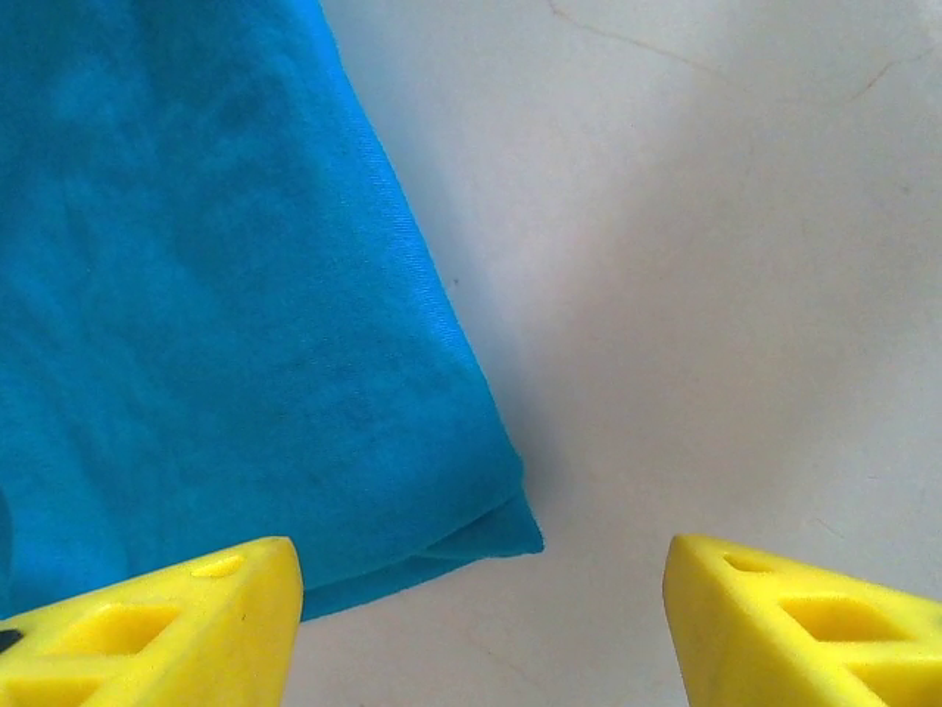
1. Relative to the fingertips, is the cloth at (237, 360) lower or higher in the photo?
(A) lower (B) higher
B
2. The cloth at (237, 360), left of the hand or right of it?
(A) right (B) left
B
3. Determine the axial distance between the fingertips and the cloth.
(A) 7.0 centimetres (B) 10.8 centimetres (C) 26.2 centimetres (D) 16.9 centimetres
A
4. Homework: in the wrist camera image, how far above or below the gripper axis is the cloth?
up 0.3 centimetres
